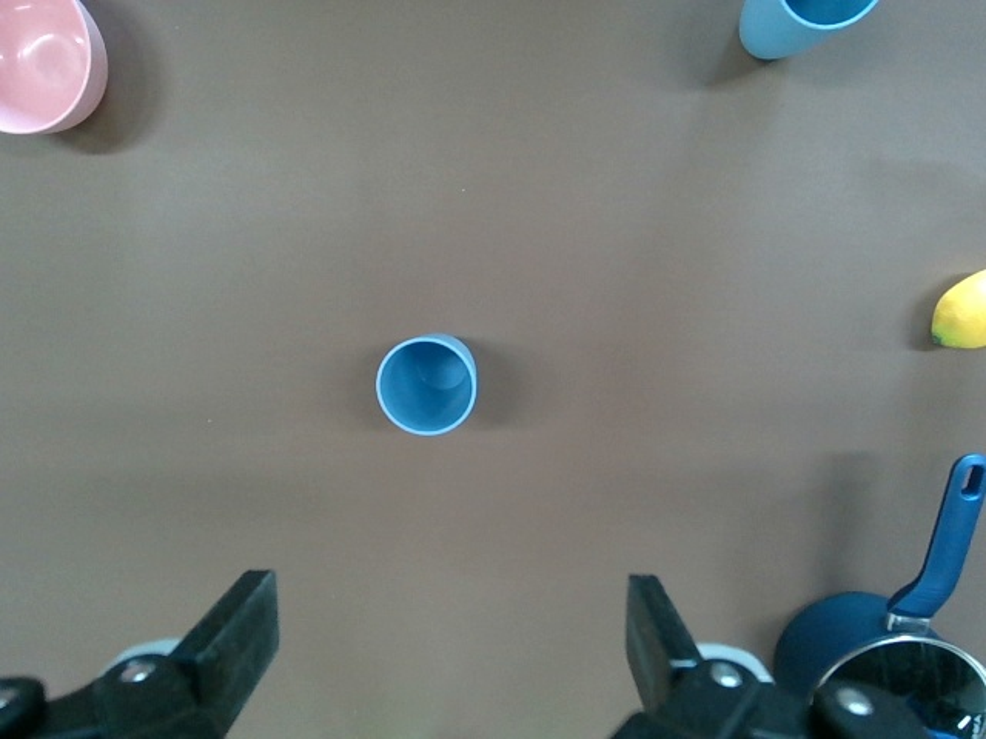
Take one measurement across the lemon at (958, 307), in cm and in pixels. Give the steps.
Physical span ≈ 5.7 cm
Endpoints: (958, 282), (958, 347)
Apparent span = 347 − 282 = 65 px
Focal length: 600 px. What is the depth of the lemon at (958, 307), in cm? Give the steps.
Depth = focal length × physical span ÷ apparent span = 600 × 5.7 ÷ 65 = 52.6 cm
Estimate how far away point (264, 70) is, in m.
0.529
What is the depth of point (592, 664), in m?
0.626
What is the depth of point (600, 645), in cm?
62.2
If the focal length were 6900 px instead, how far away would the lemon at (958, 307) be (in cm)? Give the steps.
Depth = focal length × physical span ÷ apparent span = 6900 × 5.7 ÷ 65 = 605.1 cm
